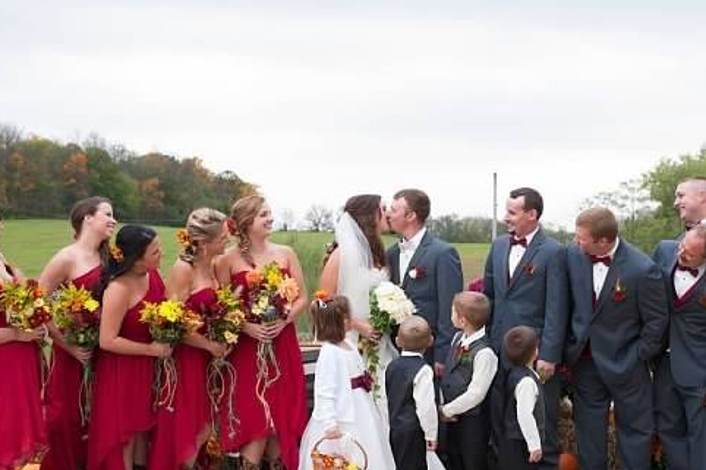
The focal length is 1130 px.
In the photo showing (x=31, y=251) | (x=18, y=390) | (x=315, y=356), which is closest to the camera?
(x=18, y=390)

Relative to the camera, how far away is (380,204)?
8.70 meters

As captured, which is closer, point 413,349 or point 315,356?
point 413,349

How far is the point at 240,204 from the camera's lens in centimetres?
841

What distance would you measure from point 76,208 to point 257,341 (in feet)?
5.35

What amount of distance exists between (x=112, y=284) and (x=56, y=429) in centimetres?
120

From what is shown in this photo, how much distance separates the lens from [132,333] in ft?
26.4

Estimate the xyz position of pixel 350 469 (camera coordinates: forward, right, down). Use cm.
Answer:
(745, -1, 155)

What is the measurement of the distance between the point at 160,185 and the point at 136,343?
4493 cm

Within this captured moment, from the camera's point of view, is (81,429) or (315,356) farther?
(315,356)

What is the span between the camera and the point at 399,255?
8992 mm

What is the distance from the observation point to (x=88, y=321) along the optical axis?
26.3 feet

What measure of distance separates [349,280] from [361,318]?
0.31 metres

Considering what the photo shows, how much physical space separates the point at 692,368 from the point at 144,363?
4.02 m

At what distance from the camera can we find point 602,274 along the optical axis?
8.52m

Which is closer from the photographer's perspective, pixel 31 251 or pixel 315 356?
pixel 315 356

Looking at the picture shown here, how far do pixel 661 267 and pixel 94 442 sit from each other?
173 inches

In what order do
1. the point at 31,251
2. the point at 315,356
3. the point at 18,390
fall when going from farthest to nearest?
the point at 31,251 > the point at 315,356 > the point at 18,390

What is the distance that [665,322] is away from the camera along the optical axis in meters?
8.35

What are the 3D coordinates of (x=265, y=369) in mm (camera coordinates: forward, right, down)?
(8341, -643, 996)

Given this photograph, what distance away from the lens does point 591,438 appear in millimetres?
8648

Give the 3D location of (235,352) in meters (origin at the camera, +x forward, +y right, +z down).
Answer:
(8.40, -0.88, 0.87)

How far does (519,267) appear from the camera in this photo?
8.72m
